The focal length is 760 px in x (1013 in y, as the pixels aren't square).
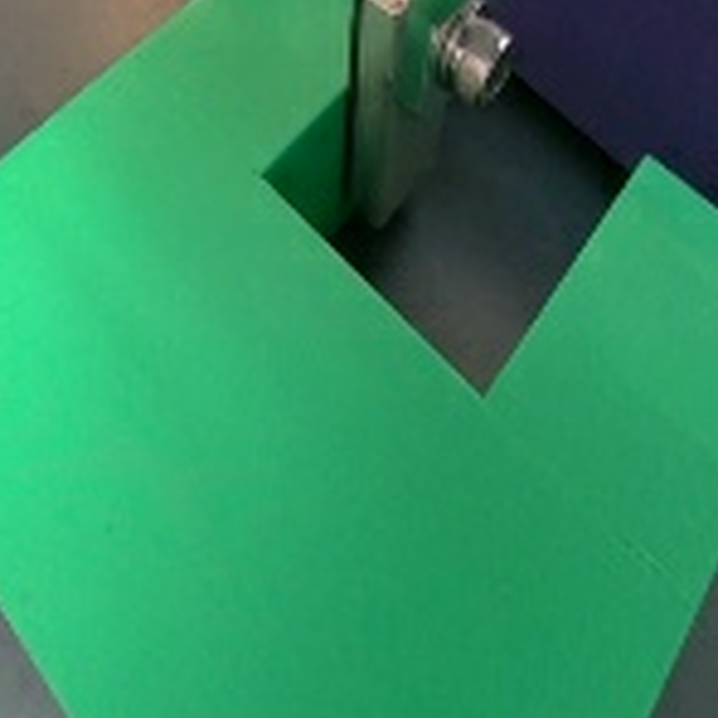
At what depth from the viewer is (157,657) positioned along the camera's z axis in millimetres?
85

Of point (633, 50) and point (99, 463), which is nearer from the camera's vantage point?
point (99, 463)

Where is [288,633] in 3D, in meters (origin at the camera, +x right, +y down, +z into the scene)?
(-0.008, 0.023, 0.088)

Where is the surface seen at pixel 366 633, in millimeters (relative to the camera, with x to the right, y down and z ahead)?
(1, 23, 89)

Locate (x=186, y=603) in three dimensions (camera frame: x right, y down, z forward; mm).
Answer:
(-20, 21, 88)

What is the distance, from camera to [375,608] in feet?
0.295

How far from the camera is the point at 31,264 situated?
10.2 centimetres

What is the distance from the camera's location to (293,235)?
10.9 centimetres

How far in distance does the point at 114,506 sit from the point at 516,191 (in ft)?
0.332

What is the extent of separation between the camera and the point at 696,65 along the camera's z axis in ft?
0.451

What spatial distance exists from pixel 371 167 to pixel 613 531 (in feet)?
0.198

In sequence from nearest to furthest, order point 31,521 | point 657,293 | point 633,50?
point 31,521 < point 657,293 < point 633,50

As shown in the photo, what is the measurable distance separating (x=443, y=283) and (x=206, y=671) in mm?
81

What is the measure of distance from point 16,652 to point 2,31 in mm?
103

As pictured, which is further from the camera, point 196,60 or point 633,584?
point 196,60

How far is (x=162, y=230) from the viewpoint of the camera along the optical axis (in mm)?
107

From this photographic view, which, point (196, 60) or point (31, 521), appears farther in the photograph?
point (196, 60)

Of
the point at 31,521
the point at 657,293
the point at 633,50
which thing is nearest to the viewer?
the point at 31,521

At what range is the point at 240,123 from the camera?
0.116 metres

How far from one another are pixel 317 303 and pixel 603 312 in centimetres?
4.0

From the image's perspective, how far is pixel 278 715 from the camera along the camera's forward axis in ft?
0.277

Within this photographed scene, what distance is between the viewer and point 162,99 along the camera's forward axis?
117 millimetres

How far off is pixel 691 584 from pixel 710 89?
0.241 feet
